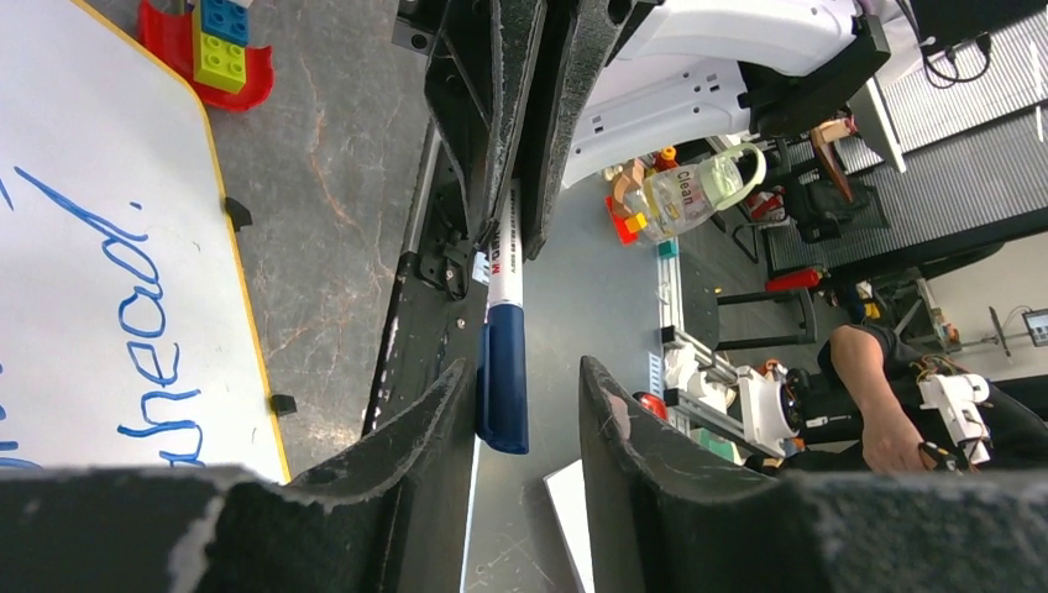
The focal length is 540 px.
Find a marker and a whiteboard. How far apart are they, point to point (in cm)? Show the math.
Marker: pixel (503, 376), depth ≈ 14.7 cm
Whiteboard: pixel (132, 376), depth ≈ 26.6 cm
Offset in the image plane ≈ 19.4 cm
Depth offset = 26.6 - 14.7 = 11.9 cm
Total distance = sqrt(offset in the image plane^2 + depth offset^2) = sqrt(19.4^2 + 11.9^2) = 22.8 cm
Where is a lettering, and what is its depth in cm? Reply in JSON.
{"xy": [140, 308], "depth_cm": 28.4}
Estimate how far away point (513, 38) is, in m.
0.155
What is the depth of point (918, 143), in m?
3.910
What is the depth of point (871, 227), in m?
4.035
